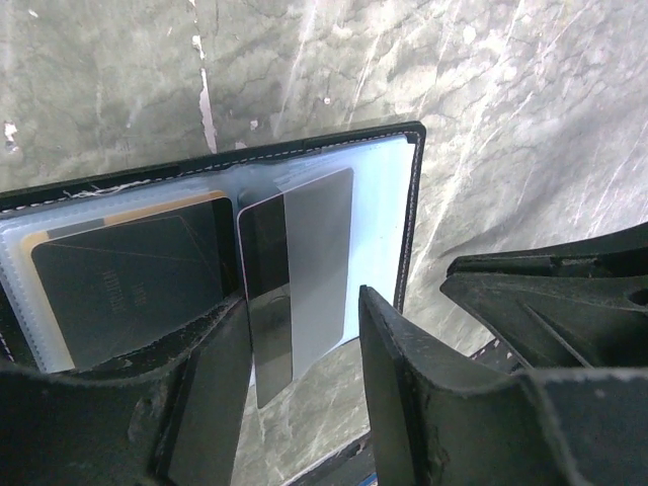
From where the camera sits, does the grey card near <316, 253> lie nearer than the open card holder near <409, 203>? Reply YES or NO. YES
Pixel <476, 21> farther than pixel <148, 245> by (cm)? 5.1cm
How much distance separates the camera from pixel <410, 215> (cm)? 18.7cm
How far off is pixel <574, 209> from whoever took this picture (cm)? 30.9cm
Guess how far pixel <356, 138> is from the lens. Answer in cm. 15.0cm
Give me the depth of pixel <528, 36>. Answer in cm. 18.9cm
